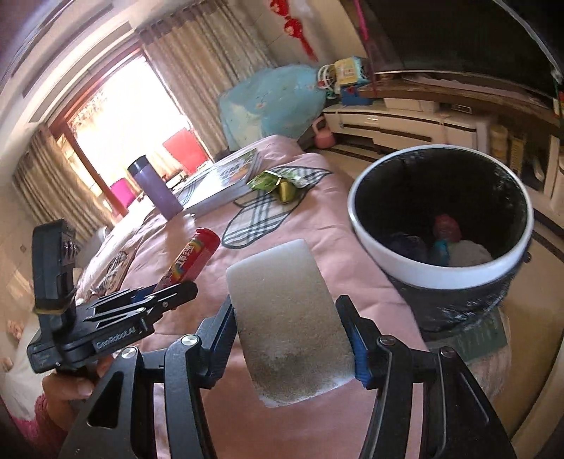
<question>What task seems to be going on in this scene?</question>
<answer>Clearing items from a table, probably into a bin</answer>
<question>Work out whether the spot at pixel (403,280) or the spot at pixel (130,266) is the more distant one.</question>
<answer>spot at pixel (130,266)</answer>
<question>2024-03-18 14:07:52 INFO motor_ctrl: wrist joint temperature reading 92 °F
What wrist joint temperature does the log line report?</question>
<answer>The log line reports a wrist joint temperature of 92 °F.</answer>
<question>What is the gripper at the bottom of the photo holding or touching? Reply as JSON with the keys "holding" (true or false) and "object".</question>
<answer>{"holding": true, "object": "white bag or packet"}</answer>
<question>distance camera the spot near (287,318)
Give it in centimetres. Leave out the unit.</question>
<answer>9.9</answer>
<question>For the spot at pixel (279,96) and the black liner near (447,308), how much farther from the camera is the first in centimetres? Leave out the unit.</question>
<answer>124.5</answer>
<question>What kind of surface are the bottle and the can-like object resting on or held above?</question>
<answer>A table with a pinkish cover</answer>
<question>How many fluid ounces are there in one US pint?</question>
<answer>There are 16 US fluid ounces in one US pint.</answer>
